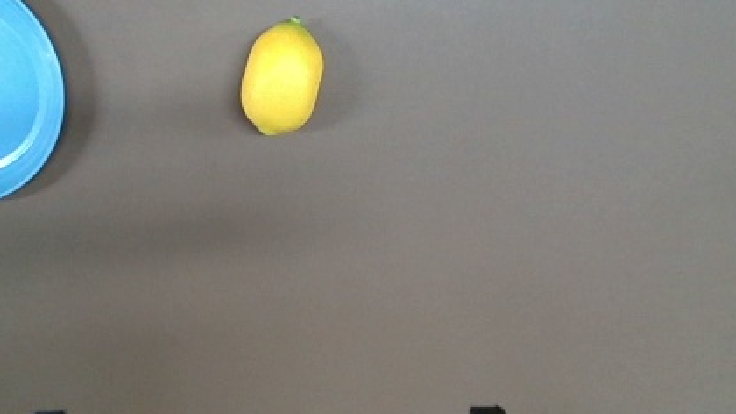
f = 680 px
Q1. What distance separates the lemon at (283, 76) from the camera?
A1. 0.504 metres

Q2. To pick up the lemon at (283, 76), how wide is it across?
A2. 0.057 metres

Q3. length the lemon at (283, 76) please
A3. 0.091 metres

